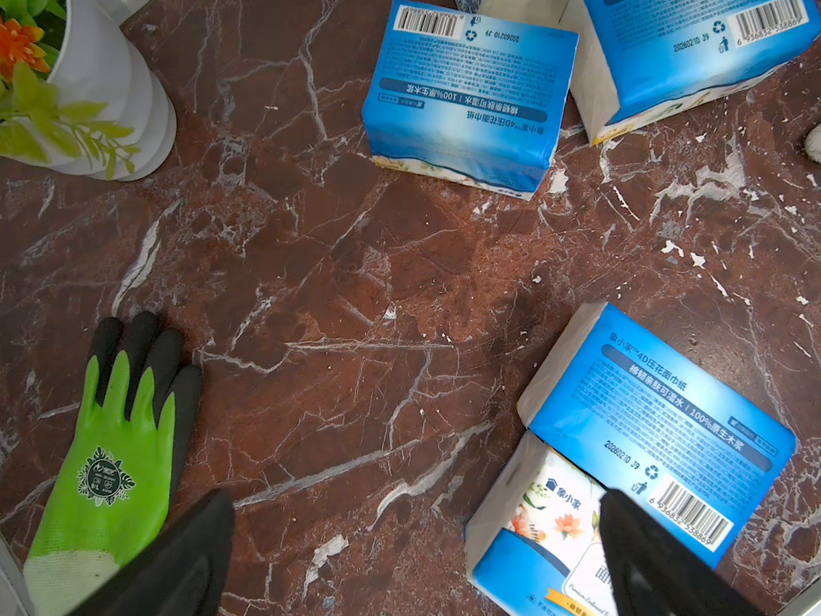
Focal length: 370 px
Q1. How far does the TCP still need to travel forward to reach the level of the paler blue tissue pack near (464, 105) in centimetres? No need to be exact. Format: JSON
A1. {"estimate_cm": 21}

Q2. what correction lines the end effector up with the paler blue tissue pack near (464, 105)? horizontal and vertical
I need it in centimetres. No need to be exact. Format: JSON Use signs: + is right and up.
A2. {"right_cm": 3, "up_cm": 8}

